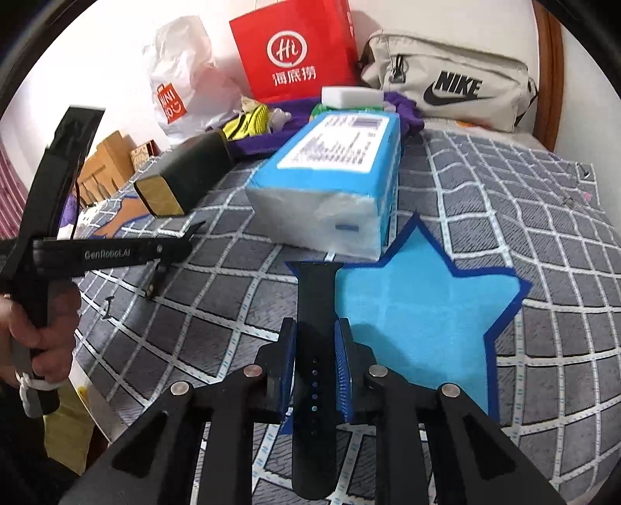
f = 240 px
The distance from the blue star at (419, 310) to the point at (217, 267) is 15.1 cm.
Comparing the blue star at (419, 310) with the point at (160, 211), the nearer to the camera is the blue star at (419, 310).
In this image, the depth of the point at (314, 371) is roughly 10.8 cm.
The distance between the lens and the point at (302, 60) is 34.2 cm.
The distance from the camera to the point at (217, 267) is 18.2 cm.
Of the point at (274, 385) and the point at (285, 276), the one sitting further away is the point at (285, 276).
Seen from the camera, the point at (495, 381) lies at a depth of 8.6 cm.
